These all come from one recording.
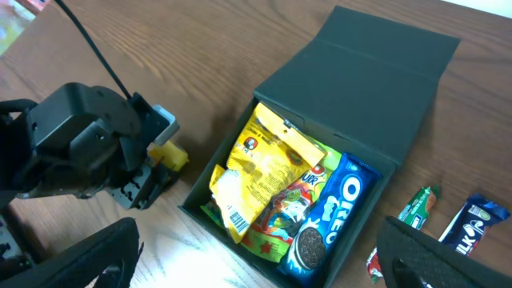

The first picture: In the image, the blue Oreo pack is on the right.
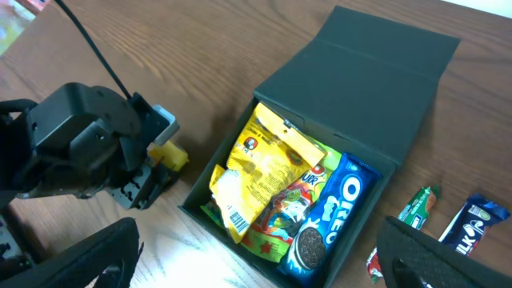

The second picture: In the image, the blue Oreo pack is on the right.
